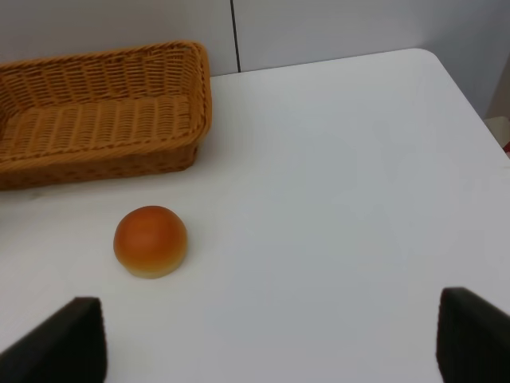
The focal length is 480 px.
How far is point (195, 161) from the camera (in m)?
0.55
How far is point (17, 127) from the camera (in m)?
0.61
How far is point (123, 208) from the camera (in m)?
0.51
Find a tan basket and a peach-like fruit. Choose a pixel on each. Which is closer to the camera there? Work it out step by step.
Tan basket: at (95, 128), depth: about 59.1 cm
Peach-like fruit: at (150, 241), depth: about 42.2 cm
Depths: 42.2 < 59.1
Closer: peach-like fruit
